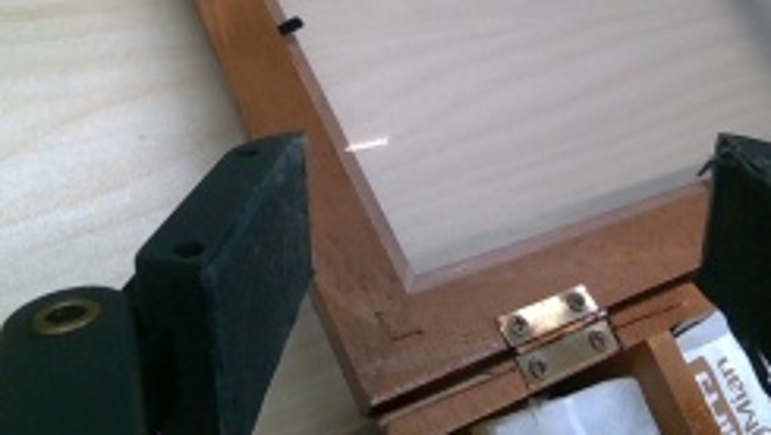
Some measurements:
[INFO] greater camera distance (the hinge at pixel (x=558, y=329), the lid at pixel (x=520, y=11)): The lid
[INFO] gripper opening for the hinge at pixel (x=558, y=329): 1.5cm
